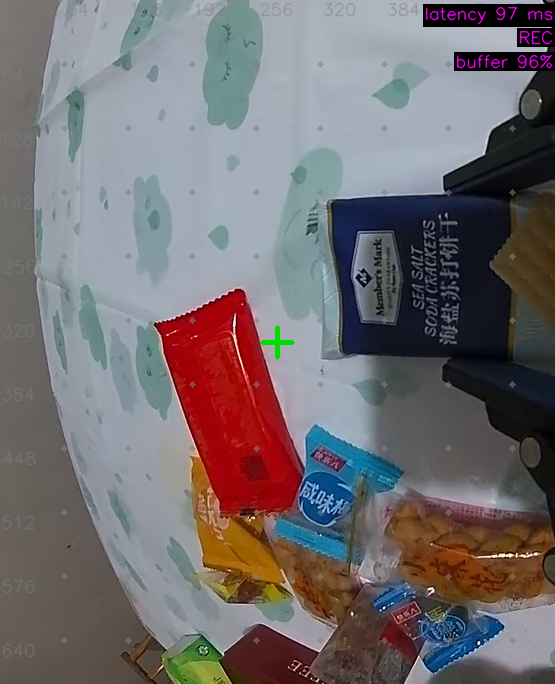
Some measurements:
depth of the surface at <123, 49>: 224 millimetres
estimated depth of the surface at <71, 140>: 302 millimetres
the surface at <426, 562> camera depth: 130 millimetres
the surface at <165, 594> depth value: 435 millimetres
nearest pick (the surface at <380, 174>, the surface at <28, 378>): the surface at <380, 174>
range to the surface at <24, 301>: 966 millimetres
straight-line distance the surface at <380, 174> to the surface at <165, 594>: 524 millimetres
